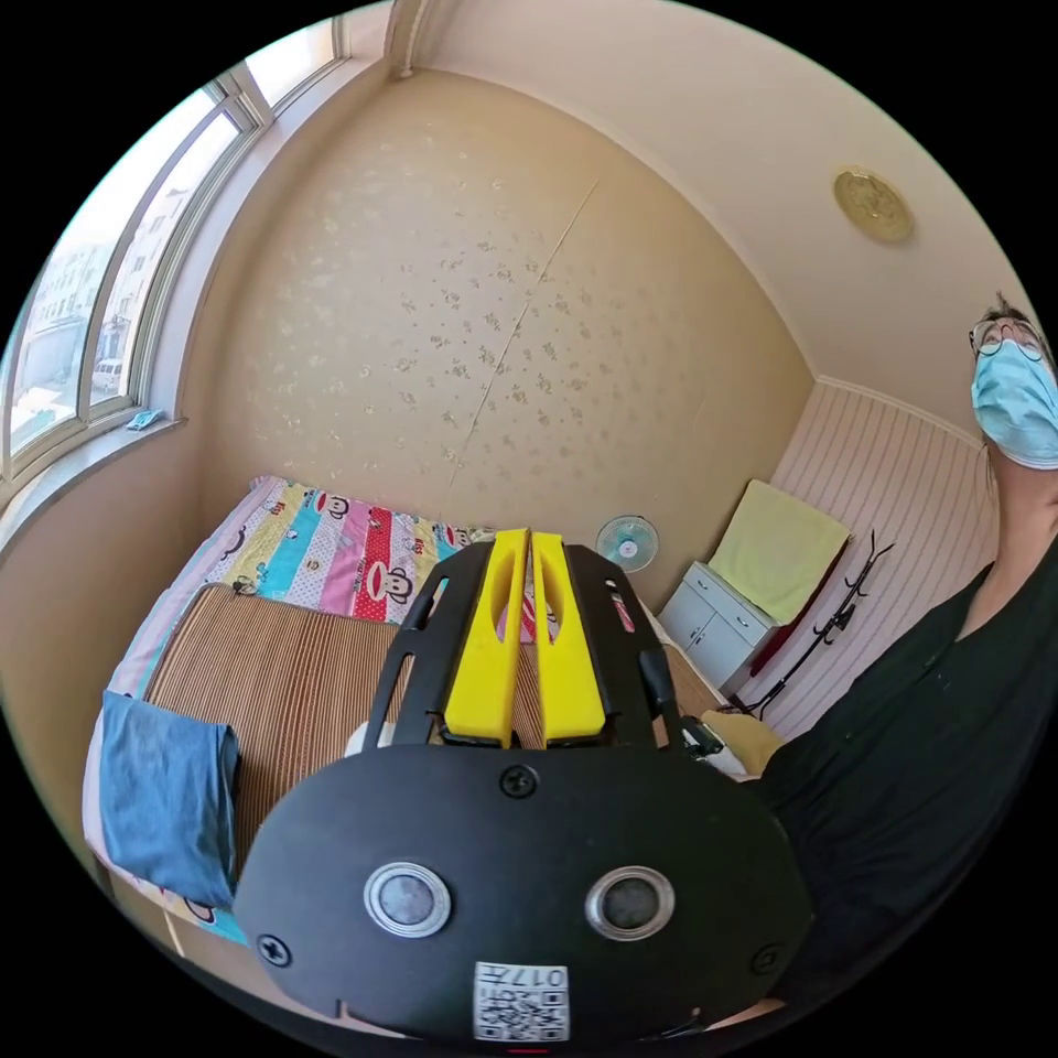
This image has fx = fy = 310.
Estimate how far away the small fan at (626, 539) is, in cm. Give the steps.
Physical size ~ 40.0 cm
Edge pixels: (605, 525), (653, 557)
Apparent size = sqrt((653 - 605)**2 + (557 - 525)**2) = 58 px
Depth = focal length * physical size / apparent size = 310 * 40.0 / 58 = 213.8 cm
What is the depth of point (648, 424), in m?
2.073
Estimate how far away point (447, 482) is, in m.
1.792
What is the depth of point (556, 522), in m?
2.191
